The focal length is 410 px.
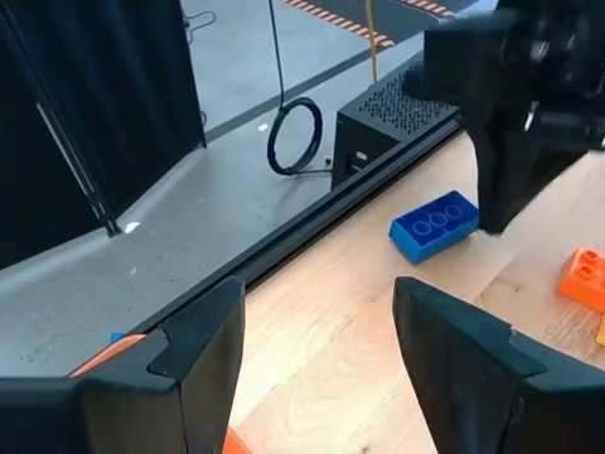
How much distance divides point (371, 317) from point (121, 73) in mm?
1174

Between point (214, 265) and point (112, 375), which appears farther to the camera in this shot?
point (214, 265)

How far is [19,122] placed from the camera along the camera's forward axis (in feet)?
3.251

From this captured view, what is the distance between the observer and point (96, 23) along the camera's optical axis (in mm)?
1038

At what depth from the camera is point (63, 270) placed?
49.52 inches

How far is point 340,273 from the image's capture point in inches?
11.94

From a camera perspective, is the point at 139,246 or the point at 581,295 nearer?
the point at 581,295

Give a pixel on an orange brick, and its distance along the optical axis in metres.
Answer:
(593, 276), 0.283 metres

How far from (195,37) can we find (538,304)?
2435mm

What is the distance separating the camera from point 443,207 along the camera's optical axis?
324 millimetres

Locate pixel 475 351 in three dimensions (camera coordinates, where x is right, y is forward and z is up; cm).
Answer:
(2.9, 6.9, -2.1)

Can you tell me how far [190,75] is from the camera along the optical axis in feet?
4.672

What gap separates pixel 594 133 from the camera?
227mm

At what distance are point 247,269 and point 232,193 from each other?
4.030ft

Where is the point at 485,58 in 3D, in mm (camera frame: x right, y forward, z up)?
(92, 210, 85)

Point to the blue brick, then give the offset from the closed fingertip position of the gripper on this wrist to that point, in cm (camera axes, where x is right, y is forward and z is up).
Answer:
[431,225], offset (9.2, 20.1, 2.1)

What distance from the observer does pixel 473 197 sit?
1.168 ft

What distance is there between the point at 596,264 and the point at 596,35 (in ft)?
0.503
